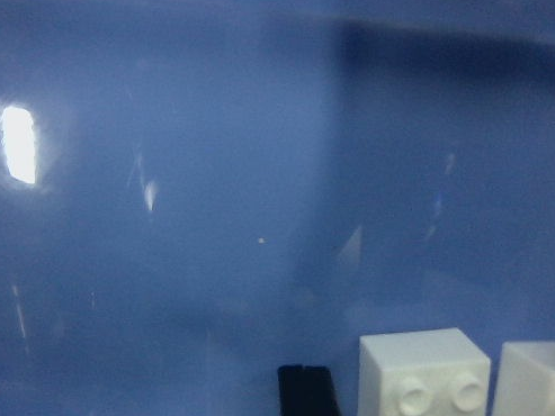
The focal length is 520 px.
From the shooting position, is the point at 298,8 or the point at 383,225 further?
the point at 383,225

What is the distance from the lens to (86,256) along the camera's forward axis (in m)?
0.143

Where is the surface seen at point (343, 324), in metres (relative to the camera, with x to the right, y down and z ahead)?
(0.020, 0.036, 0.161)

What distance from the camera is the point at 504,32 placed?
0.146 m

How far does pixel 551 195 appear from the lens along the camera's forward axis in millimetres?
162

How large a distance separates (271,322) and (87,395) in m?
0.059

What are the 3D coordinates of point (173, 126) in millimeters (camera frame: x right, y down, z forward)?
(-28, -22, 138)

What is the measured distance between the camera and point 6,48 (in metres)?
0.127

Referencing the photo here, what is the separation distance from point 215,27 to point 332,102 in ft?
0.121

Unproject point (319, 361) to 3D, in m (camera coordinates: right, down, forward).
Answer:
(0.013, 0.048, 0.162)

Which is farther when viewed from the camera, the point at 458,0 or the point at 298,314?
the point at 298,314

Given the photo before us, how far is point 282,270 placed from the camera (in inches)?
6.04

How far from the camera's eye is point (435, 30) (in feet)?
0.471

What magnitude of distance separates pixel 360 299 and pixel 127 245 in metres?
0.071

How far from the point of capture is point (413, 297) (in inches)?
6.41

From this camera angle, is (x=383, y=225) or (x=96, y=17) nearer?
(x=96, y=17)

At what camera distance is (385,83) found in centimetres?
14.5

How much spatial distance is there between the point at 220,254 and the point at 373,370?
5.5 cm

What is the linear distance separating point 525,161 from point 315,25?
75mm

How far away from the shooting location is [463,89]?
0.491 ft

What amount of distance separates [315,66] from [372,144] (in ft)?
0.089
